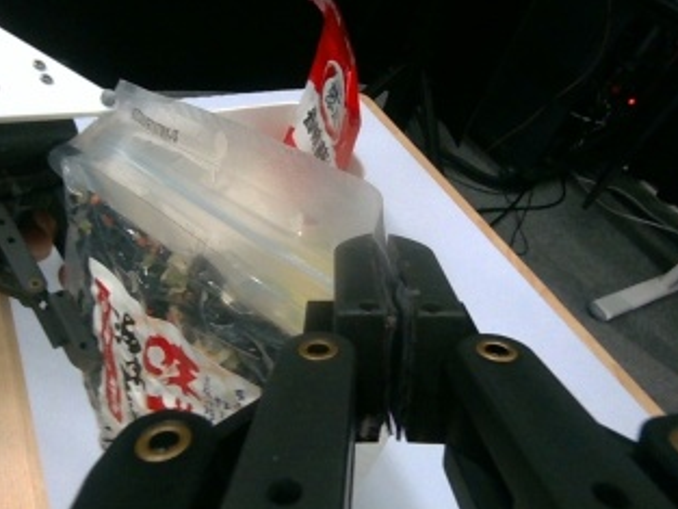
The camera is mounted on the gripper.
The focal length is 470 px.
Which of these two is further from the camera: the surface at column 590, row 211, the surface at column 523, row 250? the surface at column 590, row 211
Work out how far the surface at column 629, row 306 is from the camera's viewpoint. Somewhere near 4.9 feet.
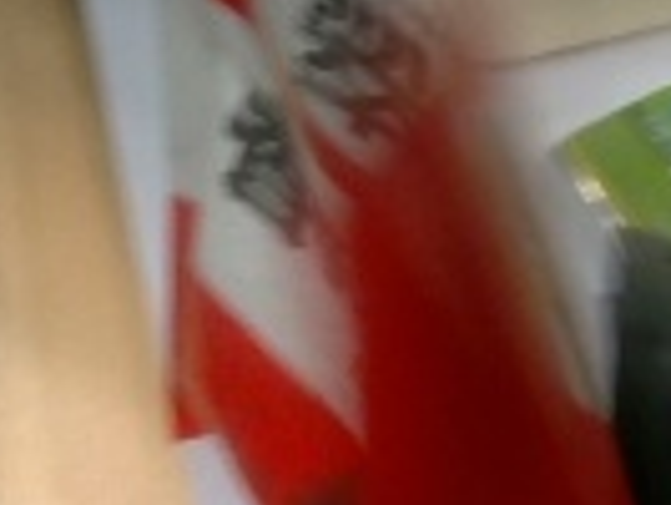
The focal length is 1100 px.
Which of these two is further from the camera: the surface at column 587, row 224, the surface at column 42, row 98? the surface at column 42, row 98
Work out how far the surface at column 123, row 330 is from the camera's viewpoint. Somewhere near 1.0 feet.
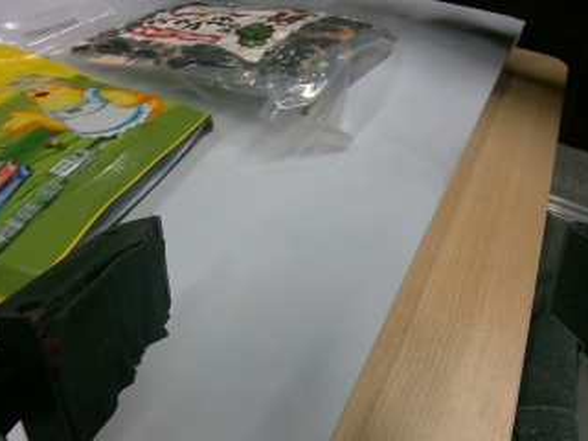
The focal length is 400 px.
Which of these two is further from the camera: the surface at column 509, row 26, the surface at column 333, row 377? the surface at column 509, row 26
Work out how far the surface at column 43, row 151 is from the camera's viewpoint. Somewhere near 0.6 feet.
